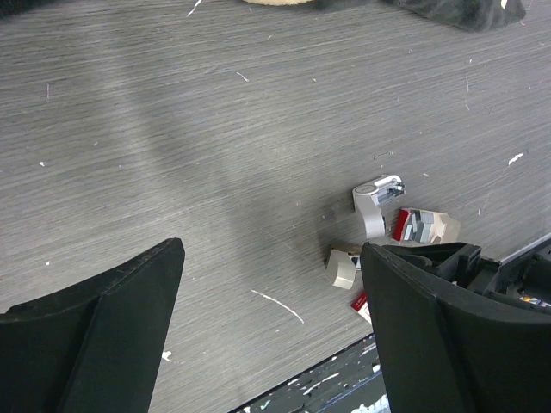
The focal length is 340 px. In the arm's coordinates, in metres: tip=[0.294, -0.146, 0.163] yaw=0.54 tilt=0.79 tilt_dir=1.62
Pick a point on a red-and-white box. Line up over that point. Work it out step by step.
Red-and-white box: at (360, 305)
Where the gripper would land: (195, 194)
Offset right in the picture ~ 0.179 m
Offset up in the picture ~ -0.137 m
Picture right, in the arm's axes = (cos(yaw), sin(yaw)) = (cos(0.54), sin(0.54)) = (0.858, 0.514)
Picture up, in the arm's axes = (-sin(yaw), cos(yaw)) = (-0.514, 0.858)
Move = offset right * picture right + offset up * picture up = 0.179 * (0.858, 0.514) + (-0.137) * (-0.514, 0.858) = (0.224, -0.026) m
Goal = tip + move = (0.294, -0.146) + (0.224, -0.026) = (0.518, -0.172) m
Distance to move = sqrt(0.224**2 + (-0.026)**2) = 0.226 m
Already lined up (within 0.02 m)? 0.226 >= 0.02, so no
